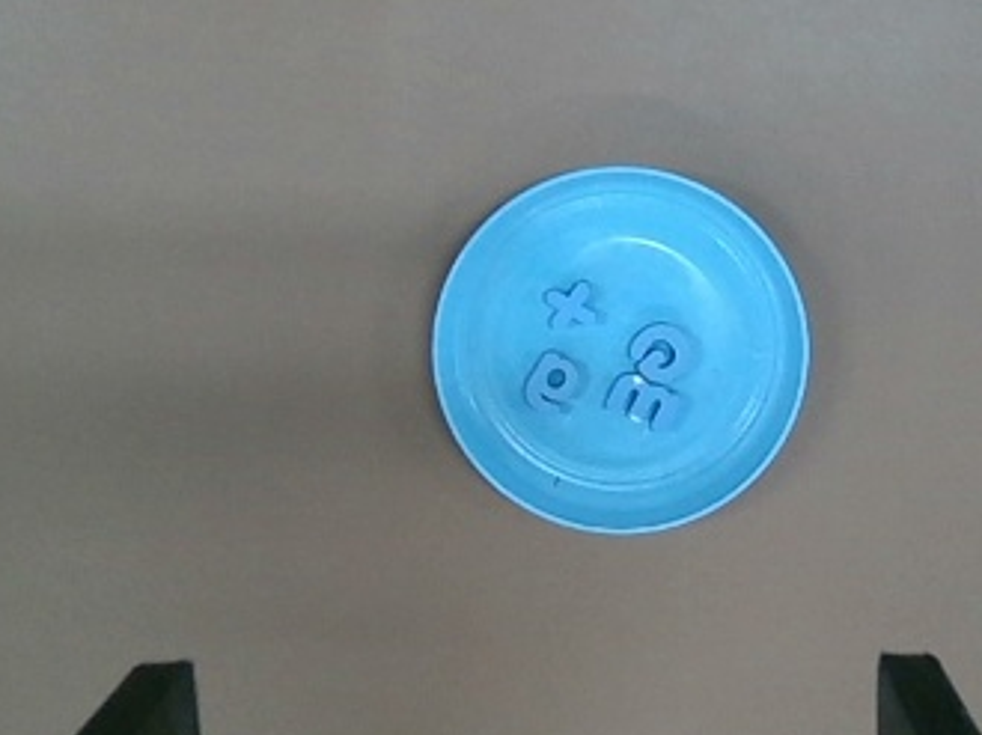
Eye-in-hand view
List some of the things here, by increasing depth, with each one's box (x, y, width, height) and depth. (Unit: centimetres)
- blue toy letter: [628, 324, 68, 57]; 62.4 cm
- blue plate: [434, 167, 375, 366]; 62.5 cm
- blue toy letter: [524, 351, 59, 60]; 62.7 cm
- blue toy letter: [604, 372, 80, 59]; 62.8 cm

